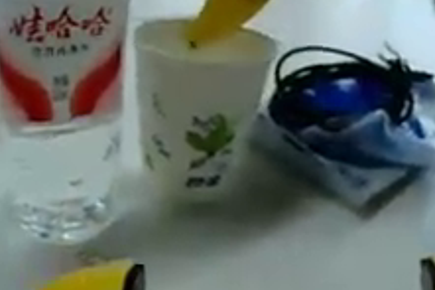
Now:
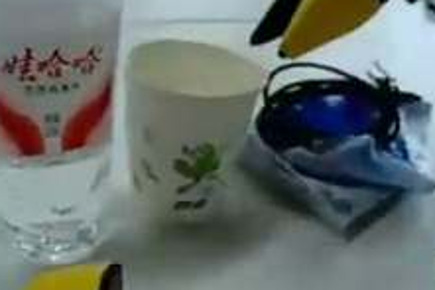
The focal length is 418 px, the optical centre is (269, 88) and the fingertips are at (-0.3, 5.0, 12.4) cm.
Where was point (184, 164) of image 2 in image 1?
[196, 136]
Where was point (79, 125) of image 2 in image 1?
[89, 88]
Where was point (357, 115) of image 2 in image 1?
[369, 96]
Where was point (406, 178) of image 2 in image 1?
[421, 155]
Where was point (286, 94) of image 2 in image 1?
[297, 79]
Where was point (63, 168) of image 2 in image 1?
[73, 137]
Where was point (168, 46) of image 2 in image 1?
[176, 24]
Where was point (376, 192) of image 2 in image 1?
[392, 170]
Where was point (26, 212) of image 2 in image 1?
[35, 185]
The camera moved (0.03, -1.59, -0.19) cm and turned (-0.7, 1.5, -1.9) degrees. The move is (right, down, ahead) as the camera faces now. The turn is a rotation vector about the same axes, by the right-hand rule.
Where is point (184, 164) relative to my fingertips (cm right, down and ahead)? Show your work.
Match in image 1: (196, 136)
Lens distortion: small
Without the rotation = (196, 136) rotated by (0.7, -1.5, 1.9) degrees = (183, 128)
Shift in y = 128 - 164 = -36 px
Pixels from centre = 128 - 88 = 40 px
Depth = (focal length × move down - pixels from centre × move ahead) / shift = (418 × (-1.59) - 40 × (-0.19)) / (-36) = (-664.62 - (-7.6)) / (-36) = -657.02 / (-36) = 18.3 cm
Right of the camera = (x - centre x) × depth / focal length = (184 - 269) × 18.3 / 418 = -3.7 cm
Down from the camera = (y - centre y) × depth / focal length = (164 - 88) × 18.3 / 418 = 3.3 cm
From the fingertips = (right, down, depth) - fingertips = (-3.7, 3.3, 18.3) - (-0.3, 5.0, 12.4) = (-3.4, -1.7, 5.9) cm
Is that point where the fingertips would close? no
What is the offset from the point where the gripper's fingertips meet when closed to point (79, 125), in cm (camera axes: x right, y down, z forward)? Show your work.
Match in image 1: (89, 88)
Lens distortion: large, but it has little effect on this depth
Without the rotation = (89, 88) rotated by (0.7, -1.5, 1.9) degrees = (76, 77)
Shift in y = 77 - 125 = -48 px
Pixels from centre = 77 - 88 = -11 px
Depth = (focal length × move down - pixels from centre × move ahead) / shift = (418 × (-1.59) - (-11) × (-0.19)) / (-48) = (-664.62 - 2.09) / (-48) = -666.71 / (-48) = 13.9 cm
Right of the camera ≈ -6.8 cm
Down from the camera ≈ 1.3 cm
From the fingertips = (right, down, depth) - fingertips = (-6.8, 1.3, 13.9) - (-0.3, 5.0, 12.4) = (-6.5, -3.7, 1.5) cm
Is that point where the fingertips would close? no
